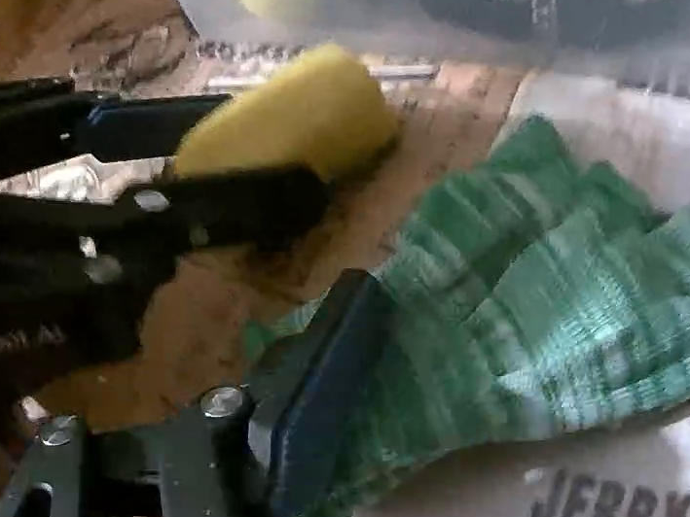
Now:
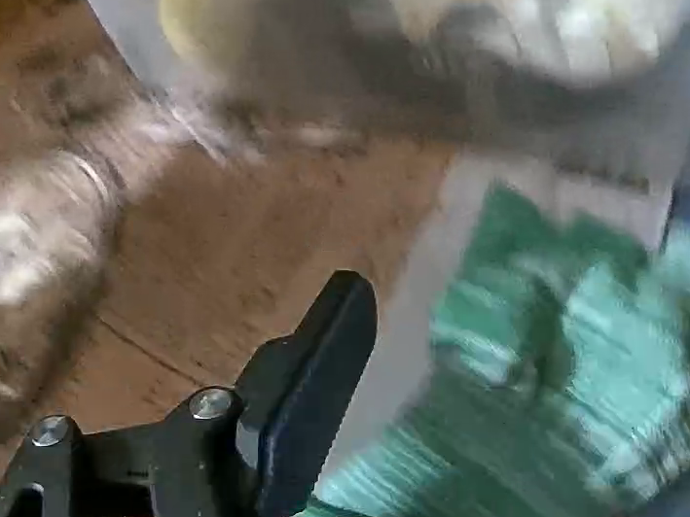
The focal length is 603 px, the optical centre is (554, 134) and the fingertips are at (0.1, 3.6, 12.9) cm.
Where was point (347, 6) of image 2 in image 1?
out of view
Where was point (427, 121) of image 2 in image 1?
[494, 51]
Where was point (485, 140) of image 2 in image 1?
[549, 65]
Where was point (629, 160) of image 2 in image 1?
[683, 76]
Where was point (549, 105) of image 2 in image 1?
[606, 31]
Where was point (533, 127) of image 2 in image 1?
[593, 51]
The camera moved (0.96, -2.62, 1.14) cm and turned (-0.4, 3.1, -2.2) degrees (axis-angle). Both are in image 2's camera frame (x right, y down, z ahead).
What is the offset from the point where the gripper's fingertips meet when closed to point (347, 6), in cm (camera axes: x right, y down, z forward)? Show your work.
Same point in image 1: out of view, so can't triangulate
Depth: about 14.7 cm
Right of the camera: about -5.3 cm
Down from the camera: about -3.3 cm
Offset = (right, down, depth) - fingertips = (-5.3, -3.3, 14.7) - (0.1, 3.6, 12.9) = (-5.4, -6.9, 1.8) cm
Between the fingers? no
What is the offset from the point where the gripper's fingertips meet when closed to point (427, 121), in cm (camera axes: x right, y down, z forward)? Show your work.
Same point in image 1: (494, 51)
Lens distortion: small
Without the rotation = (494, 51) rotated by (0.4, -3.1, 2.2) degrees = (464, 43)
Disparity in y = 43 - 121 = -78 px
Pixels from centre = 43 - 134 = -91 px
Depth = (focal length * move down - pixels from centre * move ahead) / disparity = (603 * (-2.62) - (-91) * 1.14) / (-78) = (-1579.86 - (-103.74)) / (-78) = -1476.12 / (-78) = 18.9 cm
Right of the camera = (x - centre x) * depth / focal length = (427 - 554) * 18.9 / 603 = -4.0 cm
Down from the camera = (y - centre y) * depth / focal length = (121 - 134) * 18.9 / 603 = -0.4 cm
Offset = (right, down, depth) - fingertips = (-4.0, -0.4, 18.9) - (0.1, 3.6, 12.9) = (-4.1, -4.0, 6.0) cm
Between the fingers? no
